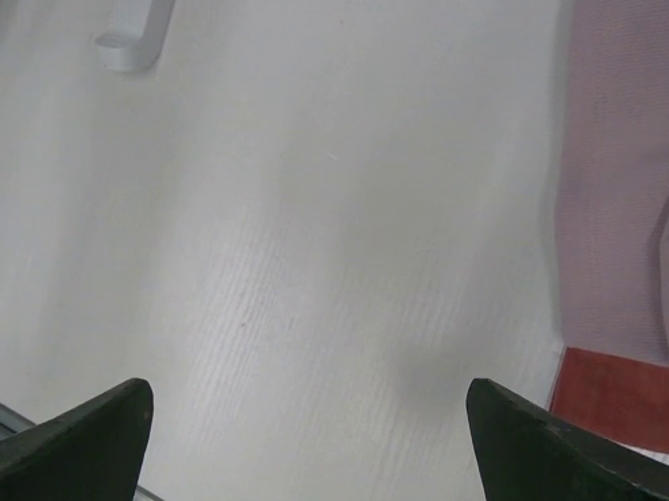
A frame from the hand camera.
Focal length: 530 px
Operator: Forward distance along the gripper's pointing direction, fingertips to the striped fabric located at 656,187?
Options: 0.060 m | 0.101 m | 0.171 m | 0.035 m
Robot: 0.101 m
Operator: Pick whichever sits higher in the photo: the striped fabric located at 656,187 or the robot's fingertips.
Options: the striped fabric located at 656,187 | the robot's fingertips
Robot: the striped fabric located at 656,187
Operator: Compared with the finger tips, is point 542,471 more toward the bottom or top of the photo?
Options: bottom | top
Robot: bottom
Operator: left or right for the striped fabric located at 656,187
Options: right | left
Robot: right
